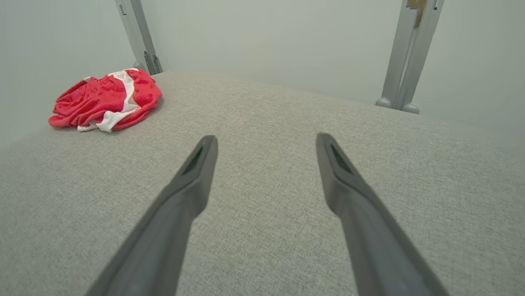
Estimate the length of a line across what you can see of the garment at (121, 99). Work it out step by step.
Real size ≈ 18.6 cm
Edge pixels: (54, 113), (160, 92)
Apparent size = √((160 − 54)² + (113 − 92)²) = 108 px
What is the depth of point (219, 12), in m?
0.822
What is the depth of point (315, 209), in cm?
23.3
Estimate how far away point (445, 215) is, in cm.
21.6
